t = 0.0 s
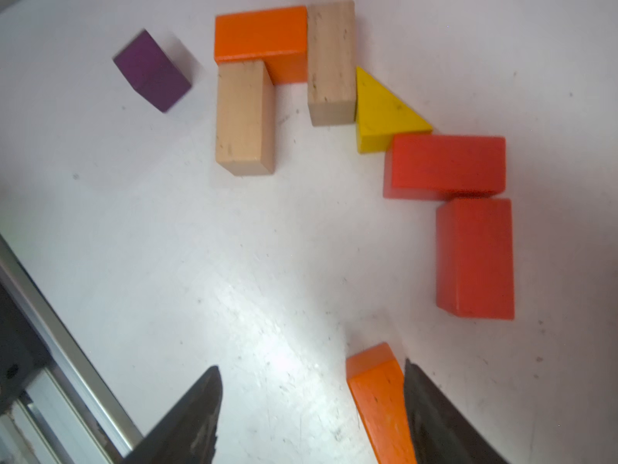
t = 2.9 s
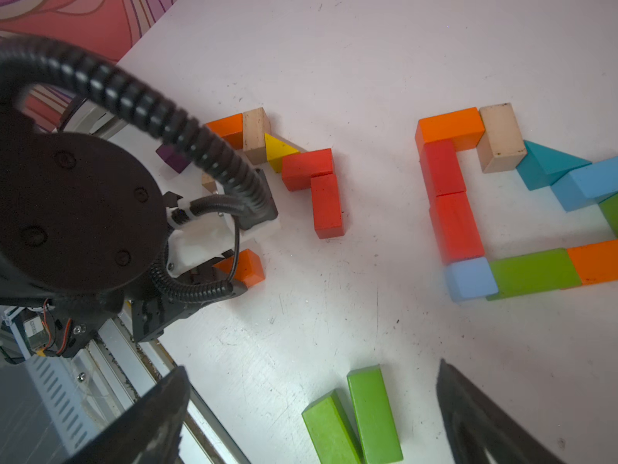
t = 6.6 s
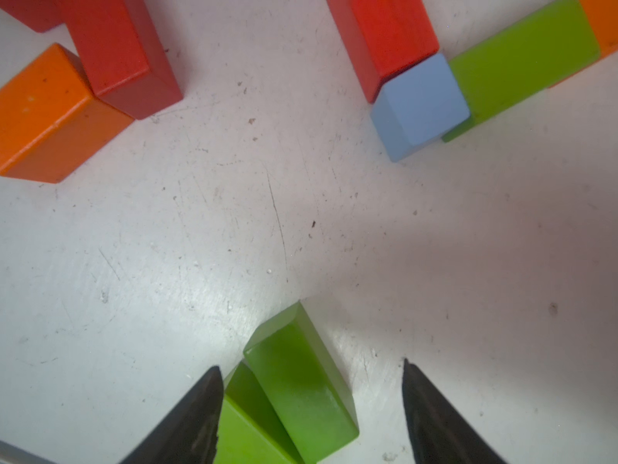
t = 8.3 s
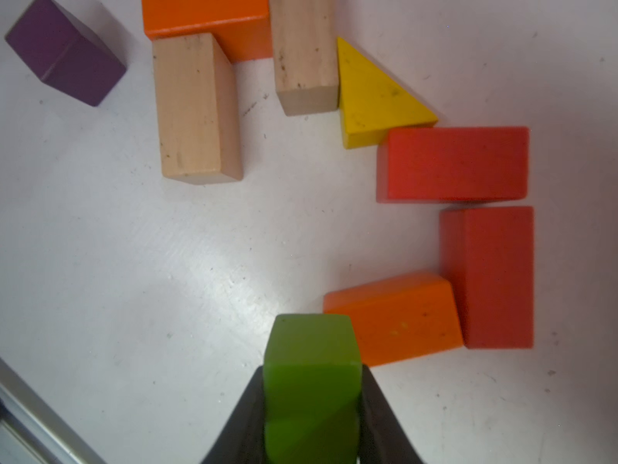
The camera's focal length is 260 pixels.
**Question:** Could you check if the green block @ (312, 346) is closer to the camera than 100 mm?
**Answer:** Yes.

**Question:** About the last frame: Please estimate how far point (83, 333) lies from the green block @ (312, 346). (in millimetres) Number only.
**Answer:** 162

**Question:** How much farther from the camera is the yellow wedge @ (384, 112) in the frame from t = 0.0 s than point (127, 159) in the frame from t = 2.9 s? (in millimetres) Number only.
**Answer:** 27

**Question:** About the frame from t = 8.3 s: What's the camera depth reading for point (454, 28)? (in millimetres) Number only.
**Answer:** 136

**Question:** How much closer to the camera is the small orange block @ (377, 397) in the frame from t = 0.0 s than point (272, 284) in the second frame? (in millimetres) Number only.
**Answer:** 158

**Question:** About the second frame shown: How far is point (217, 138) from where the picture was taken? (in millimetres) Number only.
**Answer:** 73

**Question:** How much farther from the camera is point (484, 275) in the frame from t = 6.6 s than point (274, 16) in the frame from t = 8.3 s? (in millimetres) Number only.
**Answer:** 31

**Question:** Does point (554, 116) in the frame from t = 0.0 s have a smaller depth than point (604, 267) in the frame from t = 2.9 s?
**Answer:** Yes.

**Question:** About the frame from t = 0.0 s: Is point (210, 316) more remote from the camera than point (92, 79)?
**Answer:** No.

